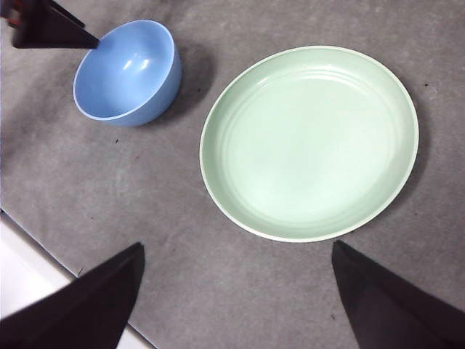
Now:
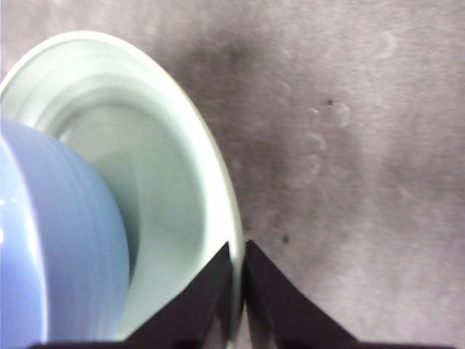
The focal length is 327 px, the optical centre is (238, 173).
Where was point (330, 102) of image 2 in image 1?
[426, 84]
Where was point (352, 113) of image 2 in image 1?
[438, 93]
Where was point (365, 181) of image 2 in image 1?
[436, 129]
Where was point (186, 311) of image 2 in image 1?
on the gripper
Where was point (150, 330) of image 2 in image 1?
on the gripper
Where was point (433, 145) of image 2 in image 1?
out of view
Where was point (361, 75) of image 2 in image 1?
[448, 75]
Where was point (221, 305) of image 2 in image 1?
on the gripper
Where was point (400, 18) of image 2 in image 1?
out of view
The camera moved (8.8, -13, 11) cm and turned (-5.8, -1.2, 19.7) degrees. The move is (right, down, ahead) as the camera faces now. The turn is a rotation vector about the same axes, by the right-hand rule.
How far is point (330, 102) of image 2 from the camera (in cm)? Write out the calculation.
Match in image 1: (426, 84)
Lens distortion: small
Corrected for the turn = (426, 84) rotated by (5.8, 1.2, -19.7) degrees = (394, -17)
Shift in y = -17 - 102 = -119 px
Pixels from centre = -17 - 173 = -190 px
Depth = (focal length * move down - pixels from centre * move ahead) / shift = (327 * (-13) - (-190) * 11) / (-119) = (-4251 - (-2090)) / (-119) = -2161 / (-119) = 18.2 cm
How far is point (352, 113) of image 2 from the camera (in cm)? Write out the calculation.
Match in image 1: (438, 93)
Lens distortion: small
Corrected for the turn = (438, 93) rotated by (5.8, 1.2, -19.7) degrees = (409, -12)
Shift in y = -12 - 113 = -125 px
Pixels from centre = -12 - 173 = -185 px
Depth = (focal length * move down - pixels from centre * move ahead) / shift = (327 * (-13) - (-185) * 11) / (-125) = (-4251 - (-2035)) / (-125) = -2216 / (-125) = 17.7 cm
